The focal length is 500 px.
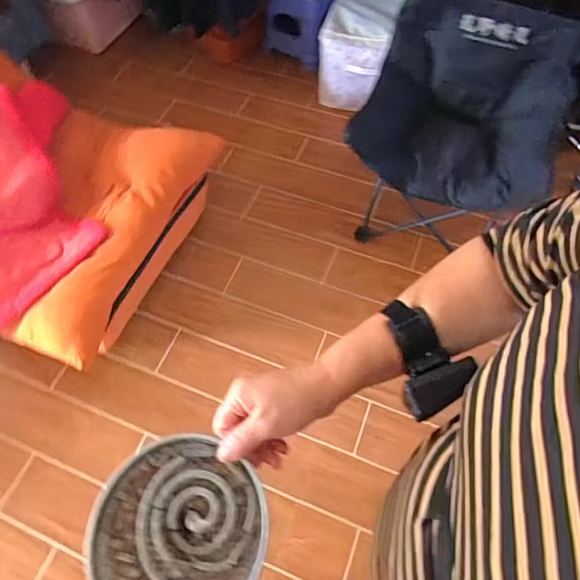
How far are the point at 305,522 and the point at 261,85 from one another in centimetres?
162.8

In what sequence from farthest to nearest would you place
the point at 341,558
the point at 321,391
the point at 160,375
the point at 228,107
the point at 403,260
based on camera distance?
1. the point at 228,107
2. the point at 403,260
3. the point at 160,375
4. the point at 341,558
5. the point at 321,391

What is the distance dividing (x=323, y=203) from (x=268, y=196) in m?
0.200

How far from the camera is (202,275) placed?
1.637m

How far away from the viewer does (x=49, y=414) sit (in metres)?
1.456

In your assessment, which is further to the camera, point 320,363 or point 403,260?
point 403,260

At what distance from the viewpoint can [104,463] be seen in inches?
55.05

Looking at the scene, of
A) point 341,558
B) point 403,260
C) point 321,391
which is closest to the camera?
point 321,391

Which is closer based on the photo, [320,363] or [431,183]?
[320,363]

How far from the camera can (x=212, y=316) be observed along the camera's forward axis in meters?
1.564

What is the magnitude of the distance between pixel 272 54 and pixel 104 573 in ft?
6.738

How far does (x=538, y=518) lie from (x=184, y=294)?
1.424 m

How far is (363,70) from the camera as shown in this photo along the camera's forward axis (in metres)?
1.732

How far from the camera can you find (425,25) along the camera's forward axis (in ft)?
4.126

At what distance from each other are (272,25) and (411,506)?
6.809 ft

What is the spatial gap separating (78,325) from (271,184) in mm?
851

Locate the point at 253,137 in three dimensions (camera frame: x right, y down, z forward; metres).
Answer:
(-0.143, -0.617, 1.938)

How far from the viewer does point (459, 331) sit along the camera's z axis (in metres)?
0.446

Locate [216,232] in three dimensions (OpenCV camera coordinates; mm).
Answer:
(-249, -206, 1707)

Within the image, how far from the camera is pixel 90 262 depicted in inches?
52.39

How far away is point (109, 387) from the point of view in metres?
1.460

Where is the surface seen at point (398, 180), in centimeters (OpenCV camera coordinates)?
(30.6, -31.3, 136.3)

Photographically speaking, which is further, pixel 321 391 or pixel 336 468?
pixel 336 468
